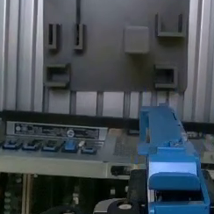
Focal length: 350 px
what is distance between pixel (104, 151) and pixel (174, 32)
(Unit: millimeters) Roughly 206 millimeters in a straight line.
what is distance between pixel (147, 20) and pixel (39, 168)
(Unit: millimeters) Roughly 255 millimeters in a straight line.
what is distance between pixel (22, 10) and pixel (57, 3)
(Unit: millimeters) Roughly 53 millimeters in a straight line.
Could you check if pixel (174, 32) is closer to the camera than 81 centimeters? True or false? True.
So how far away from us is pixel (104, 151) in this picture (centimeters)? I'd say 38.5 centimeters.
